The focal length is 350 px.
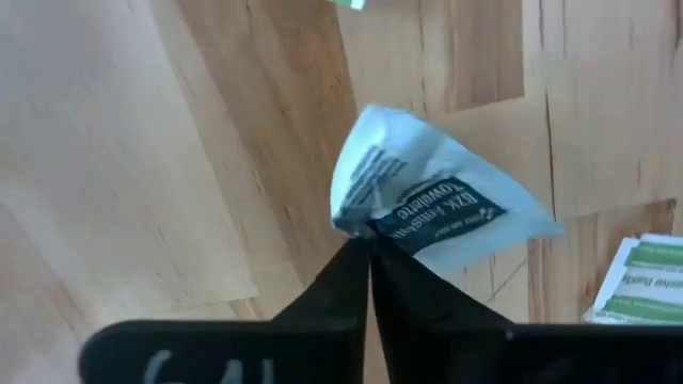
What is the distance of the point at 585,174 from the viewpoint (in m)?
0.08

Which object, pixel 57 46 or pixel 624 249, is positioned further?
pixel 624 249

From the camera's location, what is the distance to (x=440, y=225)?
87mm

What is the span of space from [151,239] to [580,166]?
0.11 meters

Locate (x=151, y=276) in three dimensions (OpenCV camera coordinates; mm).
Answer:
(-51, 22, 92)

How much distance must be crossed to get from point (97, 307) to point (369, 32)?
102 millimetres

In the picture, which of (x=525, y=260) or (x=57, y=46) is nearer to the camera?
(x=57, y=46)

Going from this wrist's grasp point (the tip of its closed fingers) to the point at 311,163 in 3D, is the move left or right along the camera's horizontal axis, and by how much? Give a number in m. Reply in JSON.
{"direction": "left", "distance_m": 0.018}

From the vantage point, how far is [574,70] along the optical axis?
72 millimetres

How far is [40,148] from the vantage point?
3.02 inches

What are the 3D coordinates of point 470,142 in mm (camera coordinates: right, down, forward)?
(28, -12, 77)

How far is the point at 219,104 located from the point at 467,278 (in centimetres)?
7.5

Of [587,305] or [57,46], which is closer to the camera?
[57,46]

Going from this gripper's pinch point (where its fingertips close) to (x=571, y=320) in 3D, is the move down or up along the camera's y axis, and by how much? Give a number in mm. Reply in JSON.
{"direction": "down", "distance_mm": 18}

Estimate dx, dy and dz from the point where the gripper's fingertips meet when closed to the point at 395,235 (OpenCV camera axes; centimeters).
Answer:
(0.3, -0.9, -2.1)

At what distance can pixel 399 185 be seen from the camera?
8.1 centimetres

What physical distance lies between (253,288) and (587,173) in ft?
0.29

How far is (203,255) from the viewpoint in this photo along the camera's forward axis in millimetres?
89

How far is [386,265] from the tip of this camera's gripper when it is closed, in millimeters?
24

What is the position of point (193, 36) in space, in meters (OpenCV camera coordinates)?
(-0.030, -0.031, 0.068)

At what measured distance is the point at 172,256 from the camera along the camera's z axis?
0.292 ft

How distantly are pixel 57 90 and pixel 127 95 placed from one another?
0.01 m

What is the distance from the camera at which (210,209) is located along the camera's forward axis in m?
0.08

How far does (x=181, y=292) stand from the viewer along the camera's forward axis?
0.09 metres

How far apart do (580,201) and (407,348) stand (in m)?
0.06
